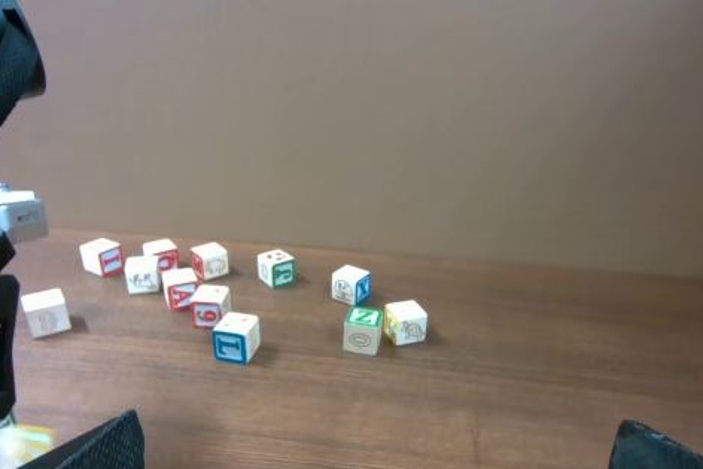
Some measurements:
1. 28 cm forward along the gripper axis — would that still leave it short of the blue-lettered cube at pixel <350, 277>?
Yes
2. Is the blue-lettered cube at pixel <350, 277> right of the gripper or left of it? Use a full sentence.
Relative to the gripper, the blue-lettered cube at pixel <350, 277> is on the left.
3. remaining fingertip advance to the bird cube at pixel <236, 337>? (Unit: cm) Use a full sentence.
To be level with the bird cube at pixel <236, 337>, the gripper must still advance 27.0 cm.
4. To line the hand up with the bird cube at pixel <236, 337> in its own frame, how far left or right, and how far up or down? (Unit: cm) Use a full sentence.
To center the bird cube at pixel <236, 337> on the tool axis, the gripper moves 12.1 cm left and 15.0 cm down.
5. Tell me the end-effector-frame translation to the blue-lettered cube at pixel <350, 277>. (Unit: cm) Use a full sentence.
In the end effector's frame, the offset from the fingertips to the blue-lettered cube at pixel <350, 277> is 3.2 cm left, 15.1 cm down and 38.7 cm forward.
